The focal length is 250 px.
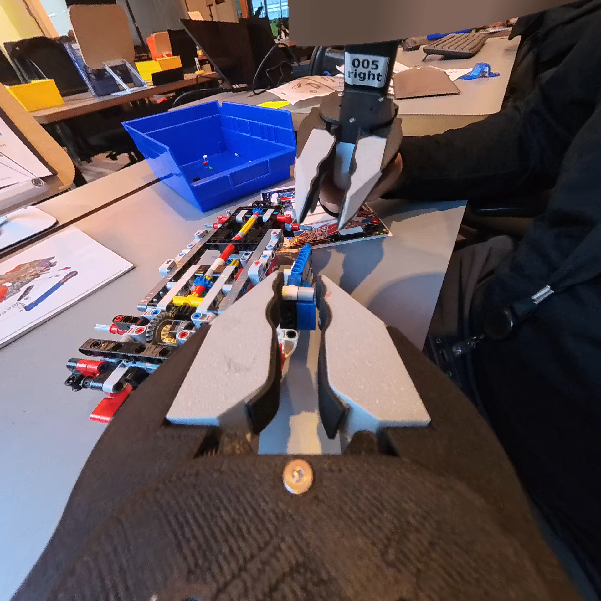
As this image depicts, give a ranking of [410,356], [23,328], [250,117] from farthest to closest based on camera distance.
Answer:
[250,117] → [23,328] → [410,356]

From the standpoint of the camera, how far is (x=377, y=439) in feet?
0.209

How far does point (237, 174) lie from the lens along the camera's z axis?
0.405 metres

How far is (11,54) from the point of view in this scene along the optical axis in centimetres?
164.2

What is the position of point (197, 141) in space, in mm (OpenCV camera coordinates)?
(-239, -372, 588)

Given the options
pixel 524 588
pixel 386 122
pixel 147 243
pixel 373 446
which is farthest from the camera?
pixel 147 243

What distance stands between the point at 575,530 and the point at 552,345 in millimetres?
135

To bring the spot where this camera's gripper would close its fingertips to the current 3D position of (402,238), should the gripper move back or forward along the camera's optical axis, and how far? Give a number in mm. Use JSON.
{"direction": "forward", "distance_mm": 167}

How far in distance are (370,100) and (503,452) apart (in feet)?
0.969

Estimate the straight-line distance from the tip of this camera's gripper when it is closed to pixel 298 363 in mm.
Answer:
92

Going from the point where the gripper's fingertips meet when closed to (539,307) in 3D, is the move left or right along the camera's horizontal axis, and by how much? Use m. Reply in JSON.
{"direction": "right", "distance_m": 0.187}

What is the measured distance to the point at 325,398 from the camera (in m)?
0.074

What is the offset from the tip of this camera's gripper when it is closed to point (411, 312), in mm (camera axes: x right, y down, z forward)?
(105, 27, 86)

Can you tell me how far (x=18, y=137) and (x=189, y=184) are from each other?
27.7cm

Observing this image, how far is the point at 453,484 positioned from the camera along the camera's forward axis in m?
0.052

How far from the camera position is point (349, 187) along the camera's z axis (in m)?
0.208

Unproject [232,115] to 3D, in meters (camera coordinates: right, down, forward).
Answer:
(-0.149, -0.405, 0.553)

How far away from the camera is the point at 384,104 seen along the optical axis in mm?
241

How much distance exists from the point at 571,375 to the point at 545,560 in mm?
195

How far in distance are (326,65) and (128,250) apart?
0.709 meters

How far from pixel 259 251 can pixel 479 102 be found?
48.2 centimetres

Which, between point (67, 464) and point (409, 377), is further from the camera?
point (67, 464)

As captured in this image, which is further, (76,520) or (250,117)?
(250,117)

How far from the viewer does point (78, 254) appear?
0.362m

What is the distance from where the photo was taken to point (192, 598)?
0.037 m

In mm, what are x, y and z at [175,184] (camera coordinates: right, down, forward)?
(-223, -206, 450)

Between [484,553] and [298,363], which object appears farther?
[298,363]
